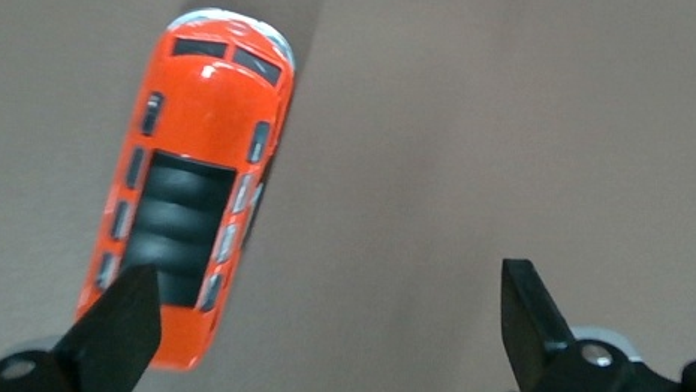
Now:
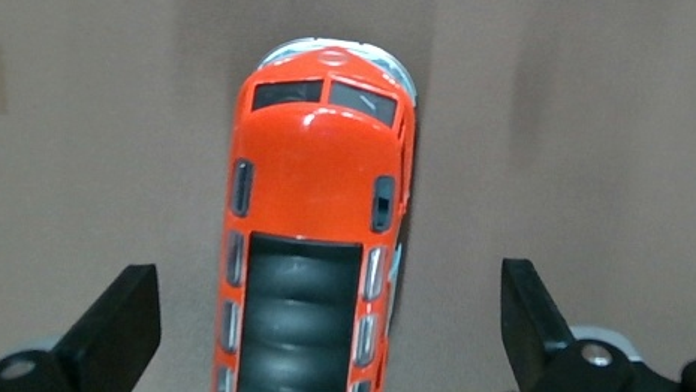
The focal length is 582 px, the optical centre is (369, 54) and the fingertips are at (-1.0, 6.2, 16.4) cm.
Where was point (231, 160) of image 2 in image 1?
[144, 91]
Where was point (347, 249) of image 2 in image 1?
[225, 171]
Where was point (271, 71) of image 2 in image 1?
[188, 29]
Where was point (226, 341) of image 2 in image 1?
[114, 232]
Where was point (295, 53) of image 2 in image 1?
[208, 19]
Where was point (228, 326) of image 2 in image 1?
[118, 220]
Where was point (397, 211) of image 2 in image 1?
[268, 148]
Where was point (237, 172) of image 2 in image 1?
[149, 101]
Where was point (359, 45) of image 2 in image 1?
[258, 23]
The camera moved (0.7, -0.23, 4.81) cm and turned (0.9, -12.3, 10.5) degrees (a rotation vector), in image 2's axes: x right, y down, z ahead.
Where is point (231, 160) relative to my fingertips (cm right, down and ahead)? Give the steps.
In image 1: (144, 91)
Lens distortion: small
Corrected for the turn = (144, 91) rotated by (-0.9, 12.3, -10.5) degrees = (288, 125)
Parallax in x = 288 - 231 = 57 px
Pixels from centre = 288 - 369 = -81 px
Depth = (focal length * move right - pixels from centre * move ahead) / parallax = (582 * 0.7 - (-81) * 4.81) / 57 = (407.4 - (-389.61)) / 57 = 797.01 / 57 = 14.0 cm
Right of the camera = (x - centre x) * depth / focal length = (231 - 369) * 14.0 / 582 = -3.3 cm
Down from the camera = (y - centre y) * depth / focal length = (160 - 54) * 14.0 / 582 = 2.5 cm
Offset = (right, down, depth) - fingertips = (-3.3, 2.5, 14.0) - (-1.0, 6.2, 16.4) = (-2.3, -3.7, -2.4) cm
Between the fingers? no
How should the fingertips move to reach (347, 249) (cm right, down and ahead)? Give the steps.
In image 1: (225, 171)
Lens distortion: small
Corrected for the turn = (225, 171) rotated by (-0.9, 12.3, -10.5) degrees = (376, 190)
Parallax in y = 190 - 249 = -59 px
Pixels from centre = 190 - 54 = 136 px
Depth = (focal length * move down - pixels from centre * move ahead) / parallax = (582 * (-0.23) - 136 * 4.81) / (-59) = (-133.86 - 654.16) / (-59) = -788.02 / (-59) = 13.4 cm
Right of the camera = (x - centre x) * depth / focal length = (347 - 369) * 13.4 / 582 = -0.5 cm
Down from the camera = (y - centre y) * depth / focal length = (249 - 54) * 13.4 / 582 = 4.5 cm
Offset = (right, down, depth) - fingertips = (-0.5, 4.5, 13.4) - (-1.0, 6.2, 16.4) = (0.5, -1.7, -3.0) cm
Between the fingers? no
